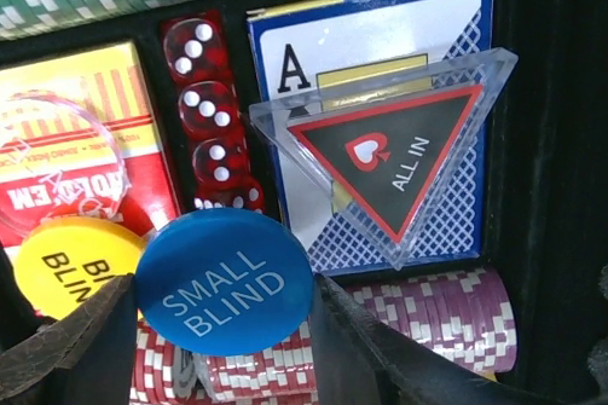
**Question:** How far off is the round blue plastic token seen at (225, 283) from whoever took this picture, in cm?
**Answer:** 14.2 cm

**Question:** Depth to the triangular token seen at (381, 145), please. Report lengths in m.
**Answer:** 0.149 m

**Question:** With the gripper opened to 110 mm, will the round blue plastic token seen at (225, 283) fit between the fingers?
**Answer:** yes

